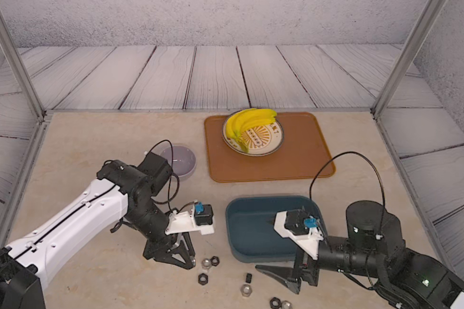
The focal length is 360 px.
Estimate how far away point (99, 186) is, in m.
0.559
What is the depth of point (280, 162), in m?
1.097
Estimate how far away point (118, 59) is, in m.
1.112
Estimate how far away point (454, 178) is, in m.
0.917
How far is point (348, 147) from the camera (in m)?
1.125
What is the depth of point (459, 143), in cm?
90.1
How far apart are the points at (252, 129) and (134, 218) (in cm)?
62.3
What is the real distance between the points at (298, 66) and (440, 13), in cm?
38.7
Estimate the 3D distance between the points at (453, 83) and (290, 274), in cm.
71.9
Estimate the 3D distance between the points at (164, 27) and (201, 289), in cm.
71.0
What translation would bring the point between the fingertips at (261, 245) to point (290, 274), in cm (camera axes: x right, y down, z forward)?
2.9, 1.9, -9.1
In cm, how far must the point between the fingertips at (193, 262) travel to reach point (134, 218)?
16.5
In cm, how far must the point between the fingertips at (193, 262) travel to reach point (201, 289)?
17.3
